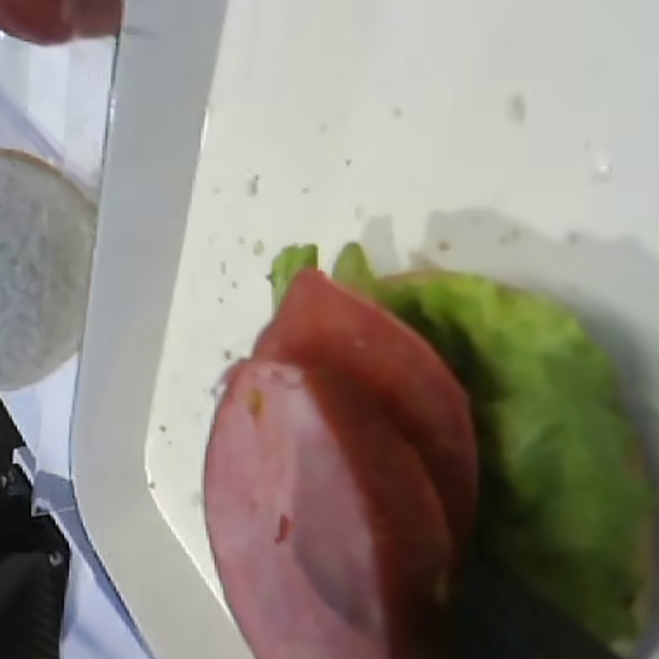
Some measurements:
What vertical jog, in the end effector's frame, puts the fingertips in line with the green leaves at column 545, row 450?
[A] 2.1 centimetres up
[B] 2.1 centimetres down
[A]
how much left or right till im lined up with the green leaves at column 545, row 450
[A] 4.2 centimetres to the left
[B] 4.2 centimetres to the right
[B]
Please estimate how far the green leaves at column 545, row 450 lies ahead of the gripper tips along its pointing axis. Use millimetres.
13 millimetres.
